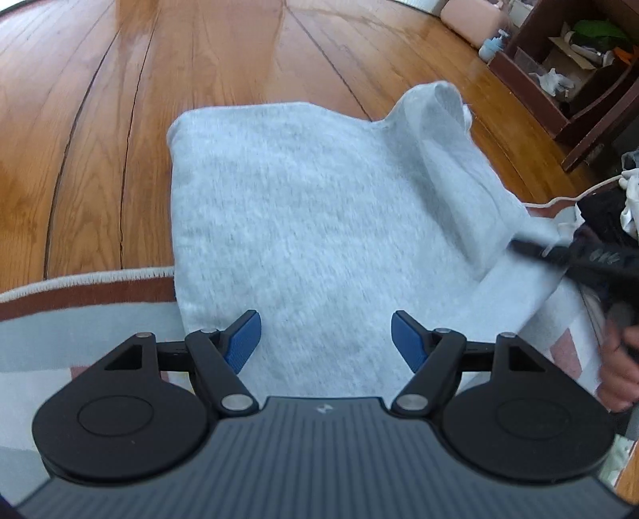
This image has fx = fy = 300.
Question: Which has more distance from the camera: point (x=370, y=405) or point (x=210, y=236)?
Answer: point (x=210, y=236)

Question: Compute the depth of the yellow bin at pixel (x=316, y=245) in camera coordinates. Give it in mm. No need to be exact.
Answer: I don't see the yellow bin anywhere in the frame.

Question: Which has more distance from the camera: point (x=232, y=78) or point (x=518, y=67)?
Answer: point (x=518, y=67)

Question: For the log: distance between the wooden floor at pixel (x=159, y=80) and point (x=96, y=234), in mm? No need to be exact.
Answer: 201 mm

